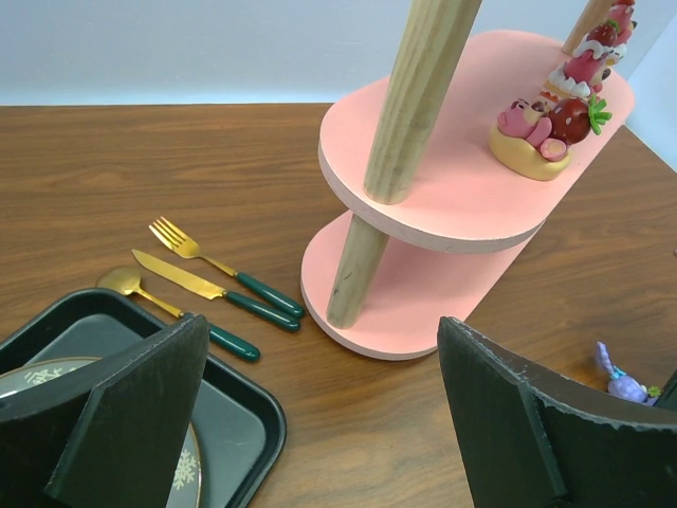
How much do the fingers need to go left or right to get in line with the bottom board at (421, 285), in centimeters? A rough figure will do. right by 9
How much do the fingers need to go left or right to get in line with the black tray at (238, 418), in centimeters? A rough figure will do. left by 8
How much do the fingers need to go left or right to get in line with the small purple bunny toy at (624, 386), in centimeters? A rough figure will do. right by 28
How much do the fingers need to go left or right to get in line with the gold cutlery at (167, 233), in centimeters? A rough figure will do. left by 18
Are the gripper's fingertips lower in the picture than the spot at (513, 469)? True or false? false
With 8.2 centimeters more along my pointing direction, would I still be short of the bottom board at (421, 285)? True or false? true
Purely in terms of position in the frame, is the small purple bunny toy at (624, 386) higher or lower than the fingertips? lower
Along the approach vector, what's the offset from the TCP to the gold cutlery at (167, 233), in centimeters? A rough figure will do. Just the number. 24
